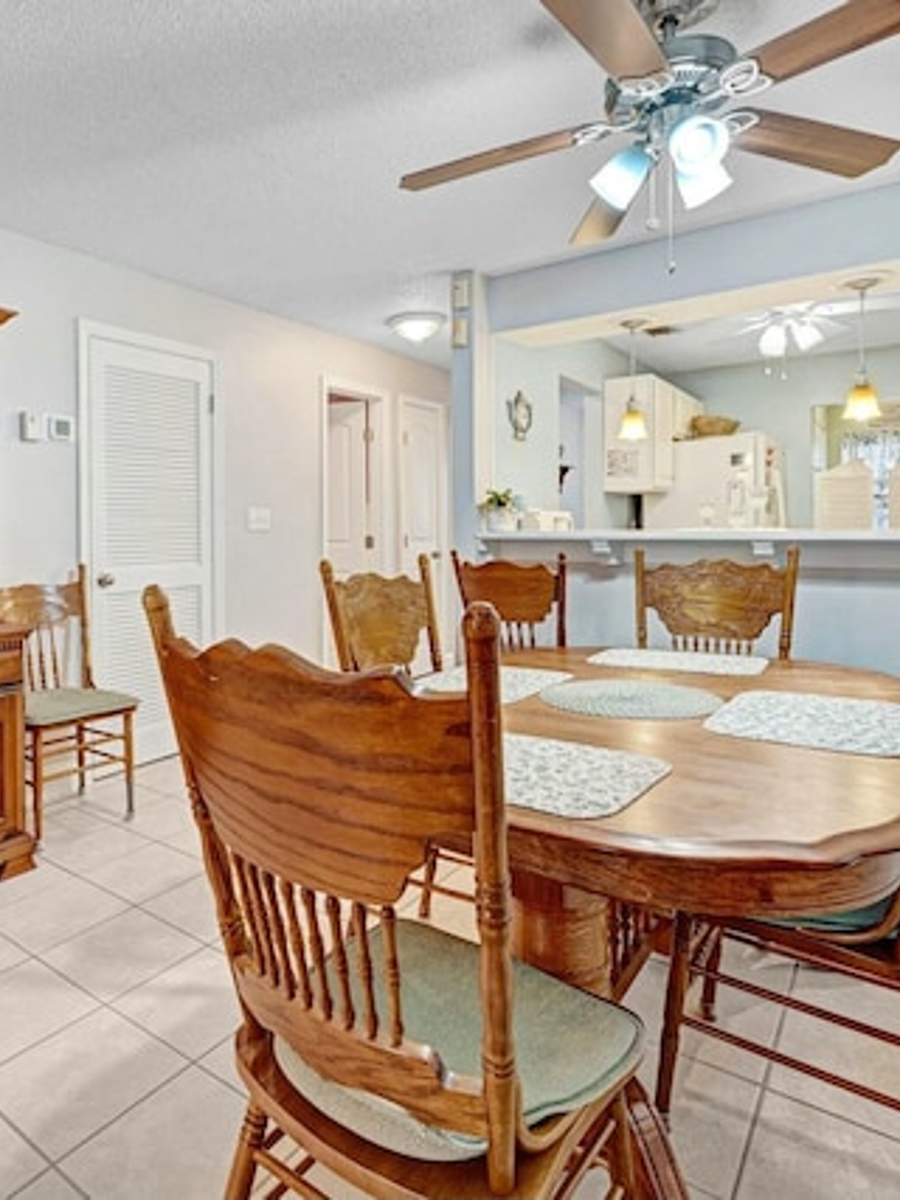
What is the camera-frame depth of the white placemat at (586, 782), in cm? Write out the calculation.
Opposite edges: (503, 746), (668, 775)
Real span parallel to the image plane ≈ 25.6 cm
Span in the image = √((668 − 503)² + (775 − 746)²) = 168 px
Focal length ≈ 800 px
Distance from the camera = focal length × real span / span in the image = 800 × 25.6 / 168 = 121.9 cm
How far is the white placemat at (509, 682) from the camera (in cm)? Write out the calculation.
Opposite edges: (414, 681), (568, 680)
Real span parallel to the image plane ≈ 36.8 cm
Span in the image = √((568 − 414)² + (681 − 680)²) = 154 px
Distance from the camera = focal length × real span / span in the image = 800 × 36.8 / 154 = 191.2 cm
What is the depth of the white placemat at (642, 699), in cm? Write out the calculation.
Opposite edges: (538, 696), (722, 703)
Real span parallel to the image plane ≈ 39.4 cm
Span in the image = √((722 − 538)² + (703 − 696)²) = 184 px
Distance from the camera = focal length × real span / span in the image = 800 × 39.4 / 184 = 171.3 cm
